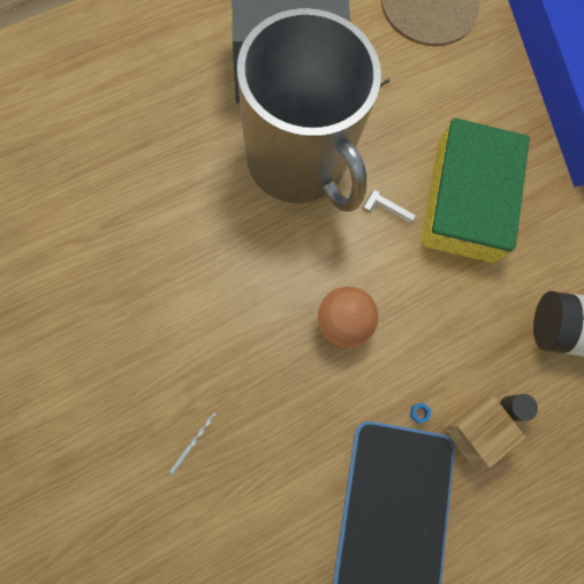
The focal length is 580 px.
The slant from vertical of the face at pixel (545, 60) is 0°.
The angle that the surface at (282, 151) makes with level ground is 89°.
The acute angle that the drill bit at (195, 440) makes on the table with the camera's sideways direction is 55°.
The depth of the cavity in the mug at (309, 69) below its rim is 11.1 cm.
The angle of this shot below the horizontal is 76°.
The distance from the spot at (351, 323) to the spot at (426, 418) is 9.1 cm.
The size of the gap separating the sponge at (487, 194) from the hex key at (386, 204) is 0.8 cm.
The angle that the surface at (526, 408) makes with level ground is 0°.
